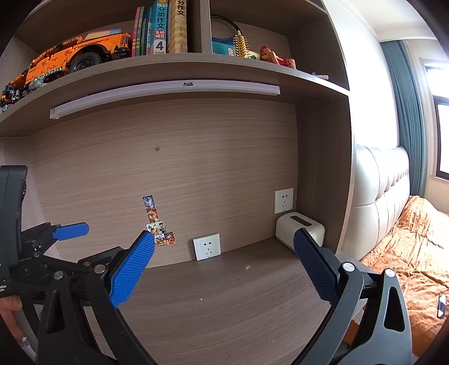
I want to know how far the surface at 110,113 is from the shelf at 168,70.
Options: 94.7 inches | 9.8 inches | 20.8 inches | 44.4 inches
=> 9.8 inches
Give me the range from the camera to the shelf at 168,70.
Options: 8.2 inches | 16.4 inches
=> 8.2 inches
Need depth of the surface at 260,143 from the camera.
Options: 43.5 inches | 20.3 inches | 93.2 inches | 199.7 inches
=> 20.3 inches
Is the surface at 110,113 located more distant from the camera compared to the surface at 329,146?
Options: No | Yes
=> No
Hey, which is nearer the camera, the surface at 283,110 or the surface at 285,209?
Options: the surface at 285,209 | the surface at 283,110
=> the surface at 283,110
